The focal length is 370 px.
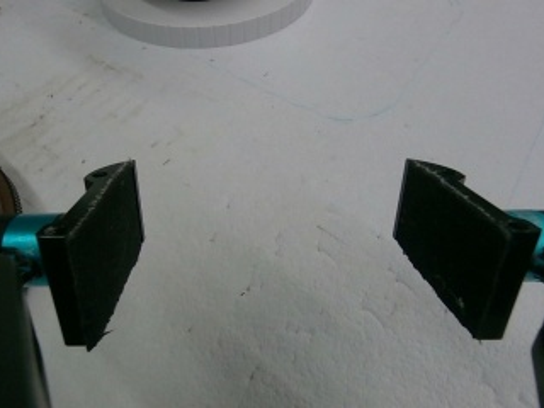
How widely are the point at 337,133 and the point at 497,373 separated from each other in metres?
0.124

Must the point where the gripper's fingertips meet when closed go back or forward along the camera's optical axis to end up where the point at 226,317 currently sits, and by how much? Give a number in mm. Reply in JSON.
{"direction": "forward", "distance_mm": 29}

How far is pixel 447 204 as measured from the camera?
91 mm

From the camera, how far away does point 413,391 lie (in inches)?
5.13

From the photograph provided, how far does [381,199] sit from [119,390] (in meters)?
0.134

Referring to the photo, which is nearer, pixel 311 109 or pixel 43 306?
pixel 43 306

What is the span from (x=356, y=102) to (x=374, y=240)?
0.291 ft

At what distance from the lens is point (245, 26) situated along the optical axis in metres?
0.241

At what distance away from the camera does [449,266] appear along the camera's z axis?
3.60 inches

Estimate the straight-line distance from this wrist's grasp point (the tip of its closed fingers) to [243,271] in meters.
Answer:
0.047

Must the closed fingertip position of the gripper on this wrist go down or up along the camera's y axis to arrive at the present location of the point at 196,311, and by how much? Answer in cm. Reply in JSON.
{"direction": "down", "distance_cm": 3.6}

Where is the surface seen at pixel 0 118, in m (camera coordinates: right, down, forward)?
(-0.158, -0.050, 0.201)

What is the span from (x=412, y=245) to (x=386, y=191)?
0.253ft

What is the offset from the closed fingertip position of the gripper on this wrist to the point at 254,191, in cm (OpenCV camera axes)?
(-0.7, -1.2, 6.4)

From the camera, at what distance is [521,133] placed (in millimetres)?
203

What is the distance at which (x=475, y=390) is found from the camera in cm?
13.1

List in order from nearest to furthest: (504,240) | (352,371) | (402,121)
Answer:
(504,240) < (352,371) < (402,121)

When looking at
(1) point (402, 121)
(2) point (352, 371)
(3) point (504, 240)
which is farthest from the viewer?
(1) point (402, 121)

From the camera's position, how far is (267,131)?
199mm

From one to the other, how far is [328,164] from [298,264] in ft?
0.190

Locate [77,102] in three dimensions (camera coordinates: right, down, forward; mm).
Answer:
(-116, -60, 210)

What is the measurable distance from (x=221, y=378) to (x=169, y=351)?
0.86 inches

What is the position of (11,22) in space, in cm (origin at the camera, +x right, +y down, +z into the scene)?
(-19.5, -13.6, 25.8)

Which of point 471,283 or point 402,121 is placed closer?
point 471,283

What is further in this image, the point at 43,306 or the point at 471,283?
the point at 43,306

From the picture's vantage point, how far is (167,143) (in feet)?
0.632

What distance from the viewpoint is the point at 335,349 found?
5.39 inches
